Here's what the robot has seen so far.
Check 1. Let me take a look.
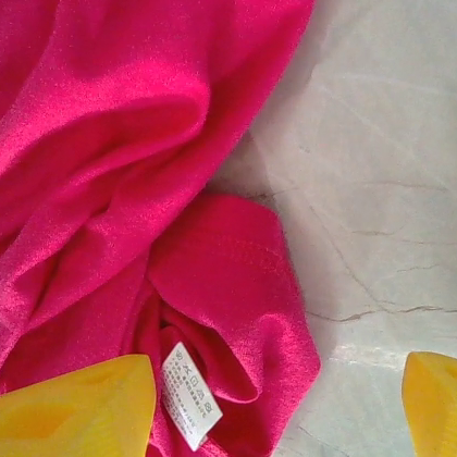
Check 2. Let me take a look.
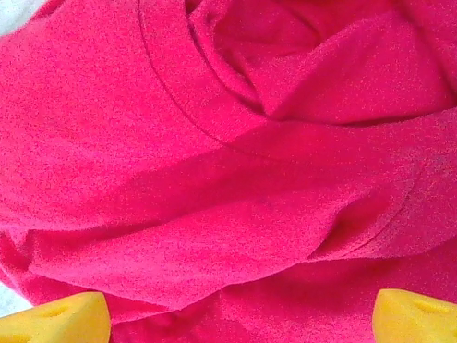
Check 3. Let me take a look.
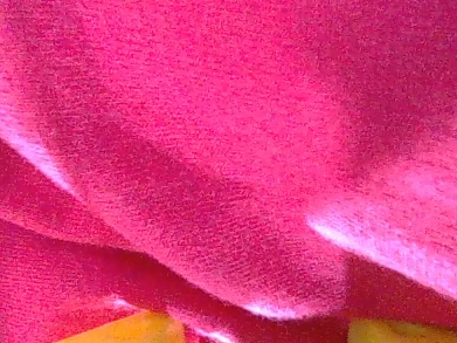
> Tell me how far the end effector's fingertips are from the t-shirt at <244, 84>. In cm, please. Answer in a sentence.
The separation between the fingertips and the t-shirt at <244, 84> measures 5.4 centimeters.
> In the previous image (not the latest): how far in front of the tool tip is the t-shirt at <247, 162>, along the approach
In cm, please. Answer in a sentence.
The forward offset of the t-shirt at <247, 162> from the gripper's fingertips along the tool axis is 8.5 centimeters.
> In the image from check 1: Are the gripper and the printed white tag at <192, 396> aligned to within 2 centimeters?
Nope
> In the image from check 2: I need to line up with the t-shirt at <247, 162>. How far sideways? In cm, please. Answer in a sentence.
The arm's lateral step to align the jaws with the t-shirt at <247, 162> is 0.5 centimeters to the right.
